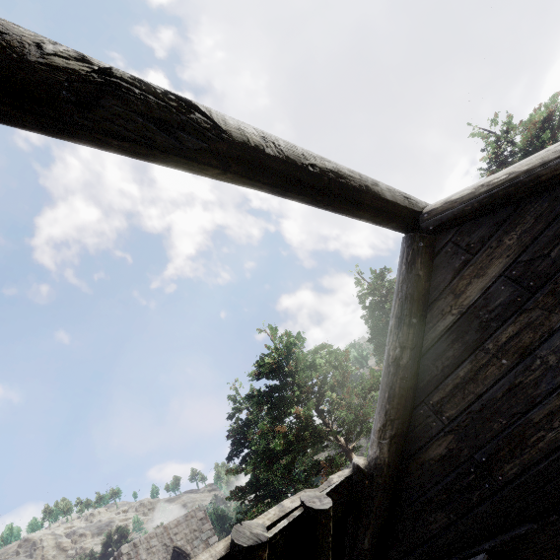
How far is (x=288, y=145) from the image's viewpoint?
2.33 m

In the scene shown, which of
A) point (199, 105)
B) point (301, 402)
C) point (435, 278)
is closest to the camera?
point (199, 105)

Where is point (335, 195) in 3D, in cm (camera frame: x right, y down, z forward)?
(48, -73, 272)

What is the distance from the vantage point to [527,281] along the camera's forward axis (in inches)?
116

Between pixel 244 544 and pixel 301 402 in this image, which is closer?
pixel 244 544

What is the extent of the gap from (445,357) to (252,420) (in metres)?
16.3

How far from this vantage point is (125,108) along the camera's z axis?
1.64 metres

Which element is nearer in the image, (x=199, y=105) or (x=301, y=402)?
(x=199, y=105)

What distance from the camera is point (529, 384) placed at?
2854 millimetres

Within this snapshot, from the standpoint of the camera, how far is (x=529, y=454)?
281cm

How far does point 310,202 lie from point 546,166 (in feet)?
6.86

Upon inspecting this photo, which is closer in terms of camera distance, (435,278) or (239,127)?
(239,127)

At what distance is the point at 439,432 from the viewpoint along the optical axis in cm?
333

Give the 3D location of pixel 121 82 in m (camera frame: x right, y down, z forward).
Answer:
(-0.84, -1.05, 1.61)

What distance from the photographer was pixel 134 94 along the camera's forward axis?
5.43ft

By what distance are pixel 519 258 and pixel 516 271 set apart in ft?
0.40

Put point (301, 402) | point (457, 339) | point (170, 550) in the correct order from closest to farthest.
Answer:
point (457, 339)
point (301, 402)
point (170, 550)

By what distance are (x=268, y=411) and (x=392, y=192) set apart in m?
9.25

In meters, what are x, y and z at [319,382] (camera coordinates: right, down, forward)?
(1.29, 3.33, 10.52)

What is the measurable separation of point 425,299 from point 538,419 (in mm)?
1362

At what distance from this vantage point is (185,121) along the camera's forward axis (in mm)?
1826

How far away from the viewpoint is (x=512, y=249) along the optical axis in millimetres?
3041

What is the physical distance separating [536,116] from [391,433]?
1526 cm
